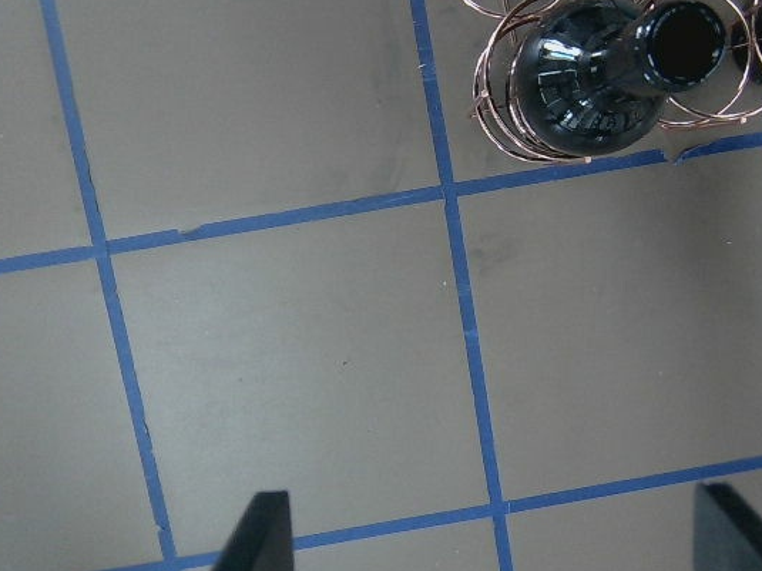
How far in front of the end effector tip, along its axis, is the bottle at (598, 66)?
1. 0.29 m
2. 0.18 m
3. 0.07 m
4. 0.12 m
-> 4.
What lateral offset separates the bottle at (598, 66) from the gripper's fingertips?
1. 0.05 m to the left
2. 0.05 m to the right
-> 2.
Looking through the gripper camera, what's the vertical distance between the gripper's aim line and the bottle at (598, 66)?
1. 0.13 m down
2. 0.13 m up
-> 2.
